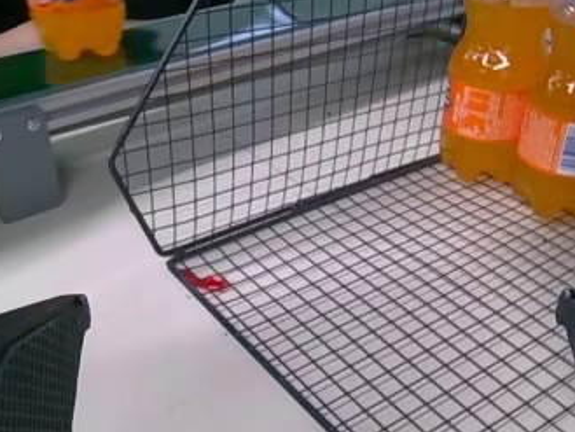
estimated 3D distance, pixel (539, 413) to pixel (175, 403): 0.17 m
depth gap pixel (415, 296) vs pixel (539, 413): 0.07 m
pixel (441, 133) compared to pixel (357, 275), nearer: pixel (357, 275)
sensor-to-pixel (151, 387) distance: 0.32 m
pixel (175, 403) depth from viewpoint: 0.32 m
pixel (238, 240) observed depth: 0.43 m
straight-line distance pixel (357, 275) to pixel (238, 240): 0.08 m
